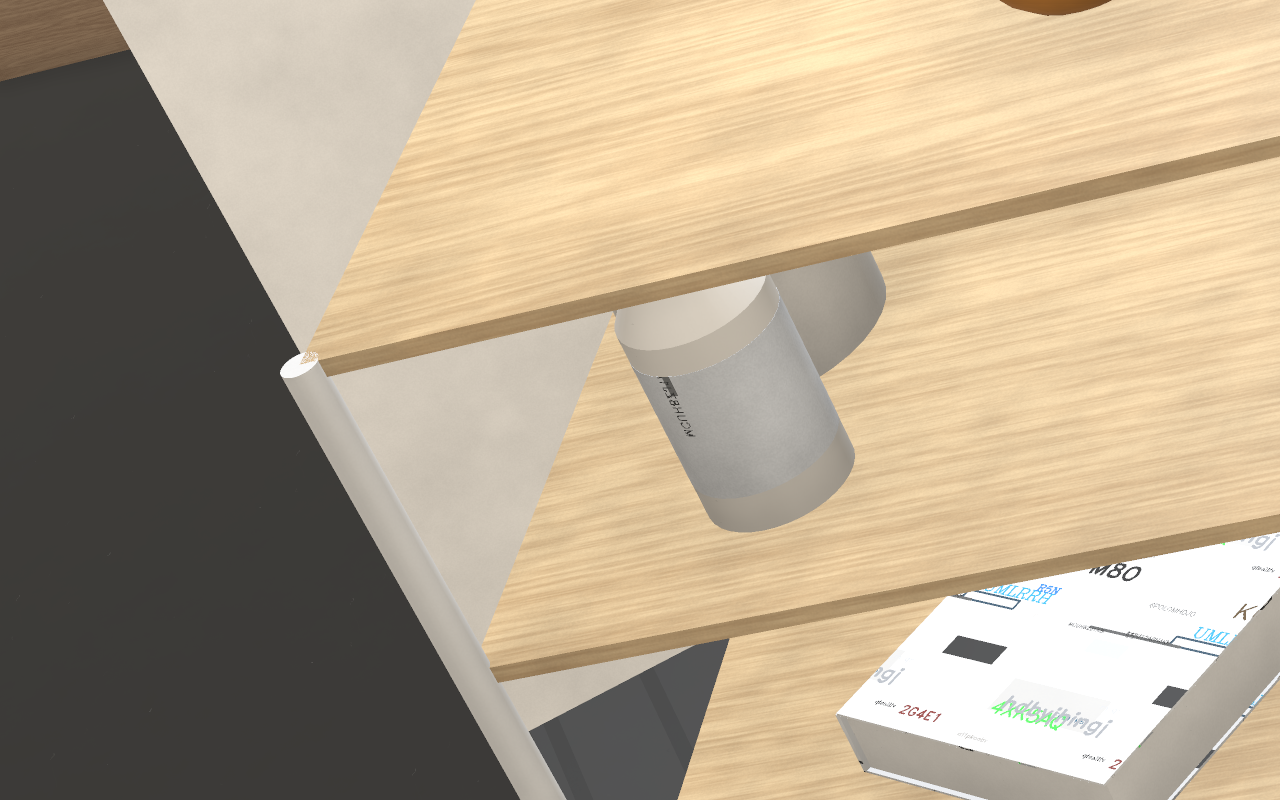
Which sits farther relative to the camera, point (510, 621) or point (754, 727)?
point (754, 727)

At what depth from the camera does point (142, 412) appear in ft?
13.283

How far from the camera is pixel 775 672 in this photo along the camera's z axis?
1.590 metres

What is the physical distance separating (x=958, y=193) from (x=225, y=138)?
0.608 meters

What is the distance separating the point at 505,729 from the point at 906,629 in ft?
0.687

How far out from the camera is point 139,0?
1.776 m

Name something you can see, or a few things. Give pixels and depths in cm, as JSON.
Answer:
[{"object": "bottle", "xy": [739, 402], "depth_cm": 139.2}]

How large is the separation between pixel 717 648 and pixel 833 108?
567 millimetres

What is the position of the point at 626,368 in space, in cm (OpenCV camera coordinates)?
(-0.5, -1.2, 154.6)

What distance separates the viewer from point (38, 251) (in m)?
4.444

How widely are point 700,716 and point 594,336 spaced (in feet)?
0.597

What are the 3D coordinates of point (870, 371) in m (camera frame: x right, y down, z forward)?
(0.081, -0.010, 1.474)

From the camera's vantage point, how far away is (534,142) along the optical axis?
1.418 meters

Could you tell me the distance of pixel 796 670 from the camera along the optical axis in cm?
158.6

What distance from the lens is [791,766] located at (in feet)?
5.045

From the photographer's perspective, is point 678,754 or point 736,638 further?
point 678,754

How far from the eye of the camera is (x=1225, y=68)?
1266 mm
